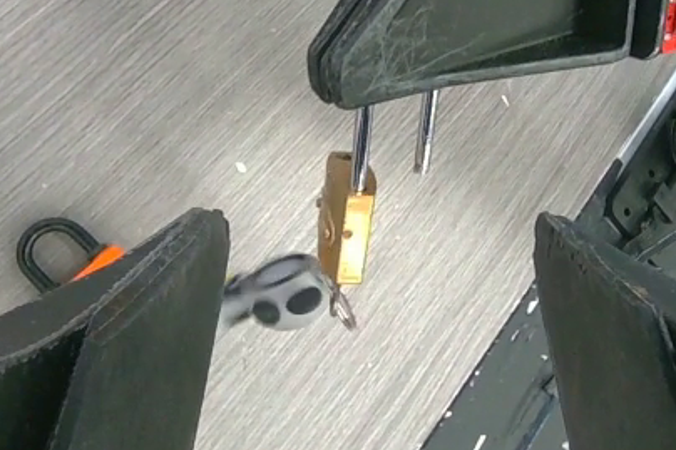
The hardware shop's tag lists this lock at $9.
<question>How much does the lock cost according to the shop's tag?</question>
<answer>The lock costs $9.</answer>
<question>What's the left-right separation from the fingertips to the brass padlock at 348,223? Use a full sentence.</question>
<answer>To be in line with the brass padlock at 348,223, the fingertips should slide 0.009m left.</answer>
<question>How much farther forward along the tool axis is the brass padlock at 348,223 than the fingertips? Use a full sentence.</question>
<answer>Measured along the approach axis, the fingertips are short of the brass padlock at 348,223 by 0.010m.</answer>
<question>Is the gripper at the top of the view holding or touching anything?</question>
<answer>Yes, it appears to be gripping the metal shackle of a padlock.</answer>
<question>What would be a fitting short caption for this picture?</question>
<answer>Open padlock with a key attached</answer>
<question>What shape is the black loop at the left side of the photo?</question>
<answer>It is a rounded, elongated loop, like a teardrop.</answer>
